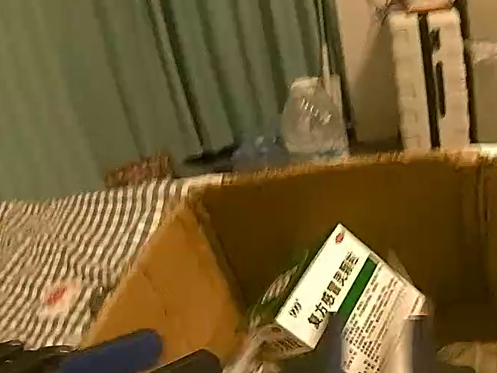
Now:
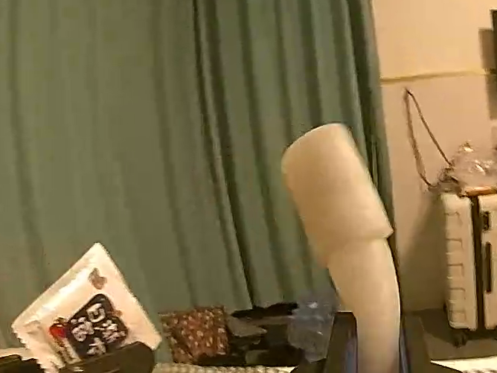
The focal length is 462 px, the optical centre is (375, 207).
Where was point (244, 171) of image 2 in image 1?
[183, 12]
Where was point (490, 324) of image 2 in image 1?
[445, 146]
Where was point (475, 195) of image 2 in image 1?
[424, 12]
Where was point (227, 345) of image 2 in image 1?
hidden
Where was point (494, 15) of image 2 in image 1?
out of view
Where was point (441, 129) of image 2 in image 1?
out of view
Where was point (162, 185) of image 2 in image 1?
[96, 35]
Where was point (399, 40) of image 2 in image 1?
out of view
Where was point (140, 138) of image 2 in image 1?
out of view
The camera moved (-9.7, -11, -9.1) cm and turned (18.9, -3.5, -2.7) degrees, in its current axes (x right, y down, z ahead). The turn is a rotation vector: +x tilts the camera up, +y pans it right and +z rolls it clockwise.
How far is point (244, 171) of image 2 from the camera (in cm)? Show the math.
Match in image 1: (183, 12)
Lens distortion: too large to triangulate
Depth ≈ 232.9 cm
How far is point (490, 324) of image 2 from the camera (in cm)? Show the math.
Match in image 1: (445, 146)
Lens distortion: too large to triangulate
Depth ≈ 190.1 cm
